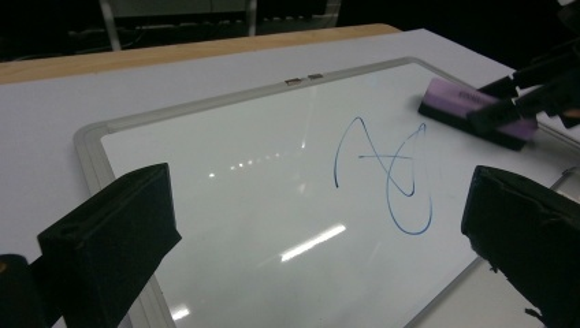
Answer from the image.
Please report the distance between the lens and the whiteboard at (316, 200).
Roughly 21.7 centimeters.
